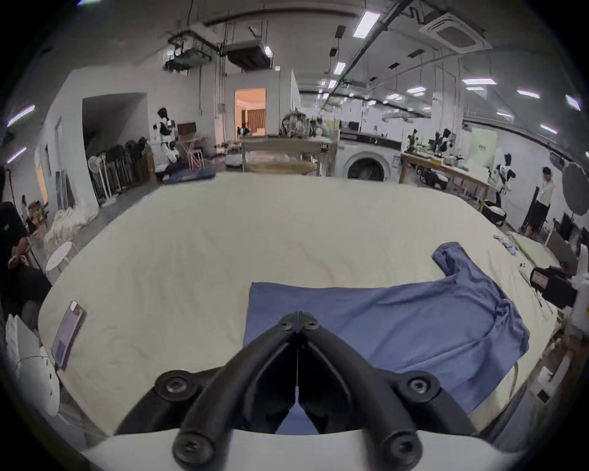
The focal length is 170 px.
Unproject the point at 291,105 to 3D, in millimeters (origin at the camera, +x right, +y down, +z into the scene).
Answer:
(-110, -4471, 4937)

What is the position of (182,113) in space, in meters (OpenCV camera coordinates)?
(-3.367, -3.661, 3.654)

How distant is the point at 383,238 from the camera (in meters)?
0.445

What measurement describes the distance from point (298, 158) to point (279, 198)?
158.4 cm

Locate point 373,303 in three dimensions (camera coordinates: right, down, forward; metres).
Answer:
(0.142, 0.122, 0.280)

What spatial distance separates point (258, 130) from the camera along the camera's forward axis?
209.93 inches

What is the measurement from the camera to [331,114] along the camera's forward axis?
6.185 metres

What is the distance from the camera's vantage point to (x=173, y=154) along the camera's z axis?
266.2 cm

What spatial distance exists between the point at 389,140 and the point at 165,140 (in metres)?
3.686

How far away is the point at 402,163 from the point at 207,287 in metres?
1.760

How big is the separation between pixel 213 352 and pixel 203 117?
6.430 meters

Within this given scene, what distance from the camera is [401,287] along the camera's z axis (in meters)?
0.307

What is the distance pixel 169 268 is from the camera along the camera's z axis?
306 mm

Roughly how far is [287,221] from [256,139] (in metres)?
1.237

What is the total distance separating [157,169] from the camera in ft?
8.514

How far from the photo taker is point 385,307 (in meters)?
0.274

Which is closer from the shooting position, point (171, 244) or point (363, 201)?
point (171, 244)

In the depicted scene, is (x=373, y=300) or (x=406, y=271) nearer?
(x=373, y=300)

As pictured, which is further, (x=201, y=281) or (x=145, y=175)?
(x=145, y=175)

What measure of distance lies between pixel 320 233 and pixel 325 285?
0.166m

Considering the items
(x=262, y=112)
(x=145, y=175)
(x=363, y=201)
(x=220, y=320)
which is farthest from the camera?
(x=262, y=112)

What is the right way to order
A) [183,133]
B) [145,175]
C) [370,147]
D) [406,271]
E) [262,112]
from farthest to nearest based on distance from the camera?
[262,112] → [183,133] → [145,175] → [370,147] → [406,271]

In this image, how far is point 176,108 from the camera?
11.046ft
